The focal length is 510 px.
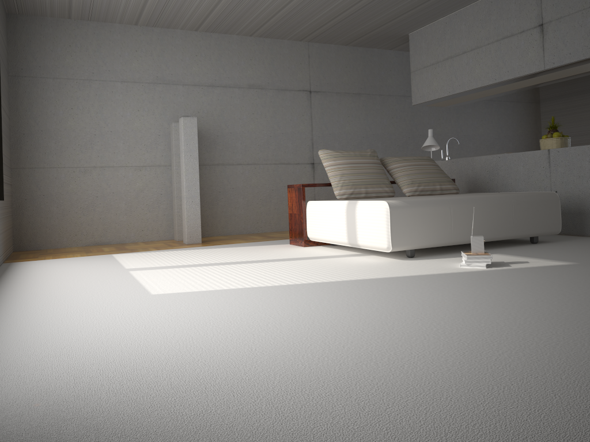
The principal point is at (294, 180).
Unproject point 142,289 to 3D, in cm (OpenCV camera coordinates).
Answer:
(-105, 75, 350)

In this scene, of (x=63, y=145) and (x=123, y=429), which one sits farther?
(x=63, y=145)

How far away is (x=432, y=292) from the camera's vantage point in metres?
3.02

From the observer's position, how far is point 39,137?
22.4 feet

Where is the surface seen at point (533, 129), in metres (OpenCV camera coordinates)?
(5.05, -1.07, 10.77)

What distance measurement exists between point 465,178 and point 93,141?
5283 millimetres

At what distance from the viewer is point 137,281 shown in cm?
385

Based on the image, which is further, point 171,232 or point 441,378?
point 171,232

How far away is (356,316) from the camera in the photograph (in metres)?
2.52

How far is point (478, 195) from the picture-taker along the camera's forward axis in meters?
4.90

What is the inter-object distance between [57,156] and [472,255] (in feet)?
18.2

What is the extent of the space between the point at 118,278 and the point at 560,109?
9653 millimetres

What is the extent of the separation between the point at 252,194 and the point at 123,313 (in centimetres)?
530

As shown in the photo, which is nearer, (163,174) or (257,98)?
(163,174)

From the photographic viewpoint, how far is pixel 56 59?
22.8 ft

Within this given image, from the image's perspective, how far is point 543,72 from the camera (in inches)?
245

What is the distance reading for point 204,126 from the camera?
25.5 ft

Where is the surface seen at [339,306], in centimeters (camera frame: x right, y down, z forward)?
(24, 68, 276)

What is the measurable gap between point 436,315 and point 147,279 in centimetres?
235

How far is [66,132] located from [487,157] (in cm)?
575

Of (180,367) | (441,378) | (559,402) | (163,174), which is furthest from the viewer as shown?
(163,174)

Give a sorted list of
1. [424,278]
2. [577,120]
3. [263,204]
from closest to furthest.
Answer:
1. [424,278]
2. [263,204]
3. [577,120]

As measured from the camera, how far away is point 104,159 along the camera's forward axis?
7155 millimetres
